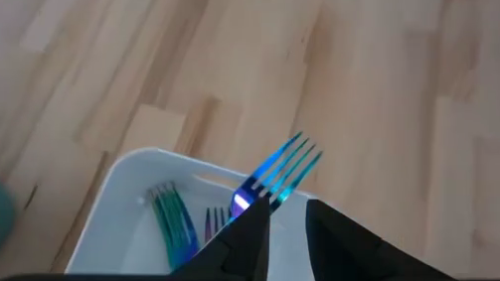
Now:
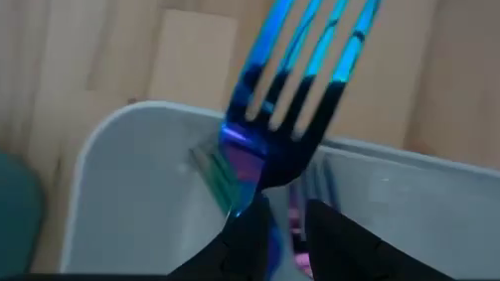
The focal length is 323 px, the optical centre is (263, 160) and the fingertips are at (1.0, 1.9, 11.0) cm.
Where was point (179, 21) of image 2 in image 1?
[148, 111]
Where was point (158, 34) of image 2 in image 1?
[133, 116]
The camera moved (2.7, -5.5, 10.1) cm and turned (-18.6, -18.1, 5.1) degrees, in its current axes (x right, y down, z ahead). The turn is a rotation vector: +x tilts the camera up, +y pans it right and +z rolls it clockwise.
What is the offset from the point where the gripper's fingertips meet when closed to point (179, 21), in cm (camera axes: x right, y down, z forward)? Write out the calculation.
In image 1: (148, 111)
Lens distortion: small
Corrected for the turn = (148, 111) rotated by (18.6, 18.1, -5.1) degrees = (241, 7)
Disparity in x = 241 − 179 = 62 px
Pixels from centre = 241 − 263 = -22 px
Depth = (focal length × move right − pixels from centre × move ahead) / disparity = (323 × 2.7 − (-22) × 10.1) / 62 = (872.1 − (-222.2)) / 62 = 1094.3 / 62 = 17.6 cm
Right of the camera = (x − centre x) × depth / focal length = (179 − 263) × 17.6 / 323 = -4.6 cm
Down from the camera = (y − centre y) × depth / focal length = (21 − 160) × 17.6 / 323 = -7.6 cm
From the fingertips = (right, down, depth) − fingertips = (-4.6, -7.6, 17.6) − (1.0, 1.9, 11.0) = (-5.6, -9.5, 6.6) cm
Would closing now pinch that exact spot? no
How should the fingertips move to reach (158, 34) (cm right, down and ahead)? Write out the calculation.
In image 1: (133, 116)
Lens distortion: small
Corrected for the turn = (133, 116) rotated by (18.6, 18.1, -5.1) degrees = (227, 16)
Disparity in x = 227 − 158 = 69 px
Pixels from centre = 227 − 263 = -36 px
Depth = (focal length × move right − pixels from centre × move ahead) / disparity = (323 × 2.7 − (-36) × 10.1) / 69 = (872.1 − (-363.6)) / 69 = 1235.7 / 69 = 17.9 cm
Right of the camera = (x − centre x) × depth / focal length = (158 − 263) × 17.9 / 323 = -5.8 cm
Down from the camera = (y − centre y) × depth / focal length = (34 − 160) × 17.9 / 323 = -7.0 cm
From the fingertips = (right, down, depth) − fingertips = (-5.8, -7.0, 17.9) − (1.0, 1.9, 11.0) = (-6.8, -8.9, 6.9) cm
Would closing now pinch that exact spot? no
